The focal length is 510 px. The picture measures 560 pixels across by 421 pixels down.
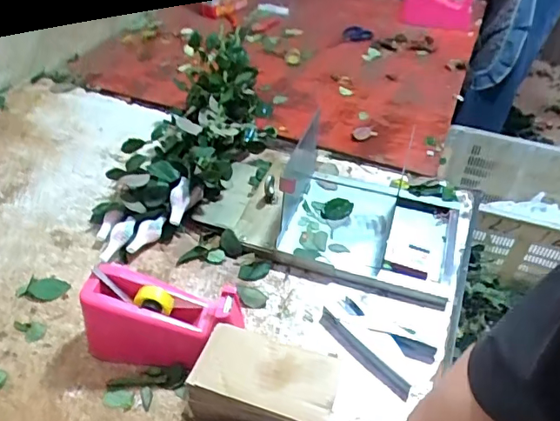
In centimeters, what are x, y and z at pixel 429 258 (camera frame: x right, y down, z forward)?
(24.1, 7.8, 82.2)

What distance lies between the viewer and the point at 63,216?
0.857m

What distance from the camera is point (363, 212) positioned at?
0.880 meters

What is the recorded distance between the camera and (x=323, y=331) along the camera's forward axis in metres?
0.704

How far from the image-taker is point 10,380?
63.5 cm

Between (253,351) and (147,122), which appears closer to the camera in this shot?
(253,351)

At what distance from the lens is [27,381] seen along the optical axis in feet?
2.086

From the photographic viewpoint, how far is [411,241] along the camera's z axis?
2.769ft

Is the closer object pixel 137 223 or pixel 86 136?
pixel 137 223

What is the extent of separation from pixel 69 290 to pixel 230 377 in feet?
1.105

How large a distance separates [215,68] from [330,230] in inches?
21.33

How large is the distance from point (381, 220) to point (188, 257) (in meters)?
0.328

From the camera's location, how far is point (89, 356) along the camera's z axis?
66.6cm

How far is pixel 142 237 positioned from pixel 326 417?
0.417 meters

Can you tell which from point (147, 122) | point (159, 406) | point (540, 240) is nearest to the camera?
point (159, 406)

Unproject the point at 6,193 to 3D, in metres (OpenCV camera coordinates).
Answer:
(-0.480, -0.030, 0.894)

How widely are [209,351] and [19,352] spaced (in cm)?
29.1

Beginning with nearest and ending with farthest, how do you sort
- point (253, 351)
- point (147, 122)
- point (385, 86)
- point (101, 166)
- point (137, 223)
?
point (253, 351) < point (137, 223) < point (101, 166) < point (147, 122) < point (385, 86)

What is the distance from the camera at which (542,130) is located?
7.953ft

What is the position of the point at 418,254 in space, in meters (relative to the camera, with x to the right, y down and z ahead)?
(0.225, 0.071, 0.826)

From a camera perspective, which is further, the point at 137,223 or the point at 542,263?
the point at 542,263

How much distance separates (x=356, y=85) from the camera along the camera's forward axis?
4.279ft

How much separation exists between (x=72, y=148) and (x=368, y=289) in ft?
2.060
